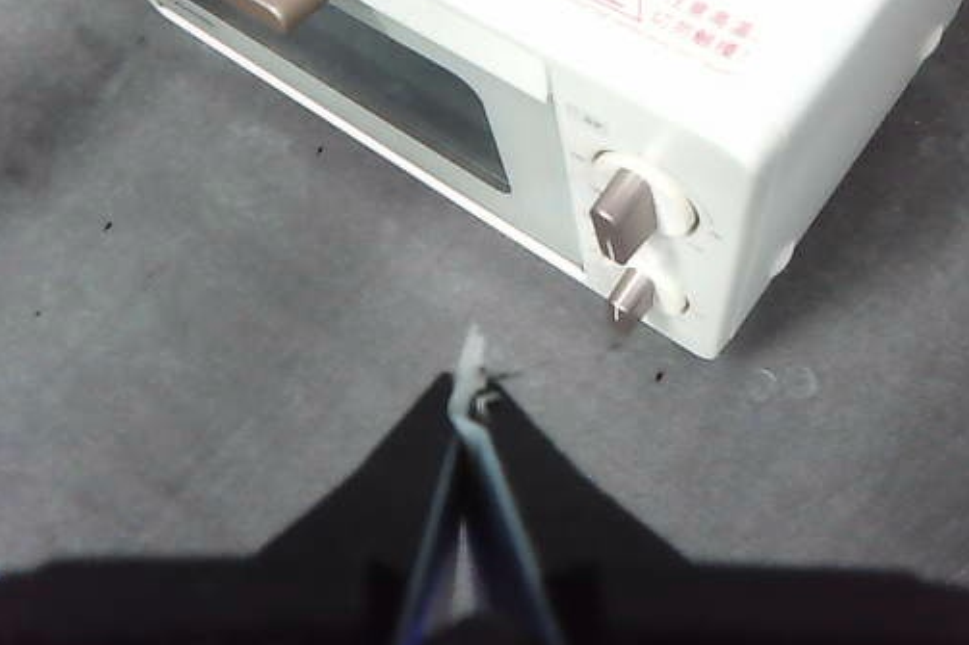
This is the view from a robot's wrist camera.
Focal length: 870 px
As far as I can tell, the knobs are twenty-five centimetres from the camera.
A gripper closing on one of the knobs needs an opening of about two centimetres.
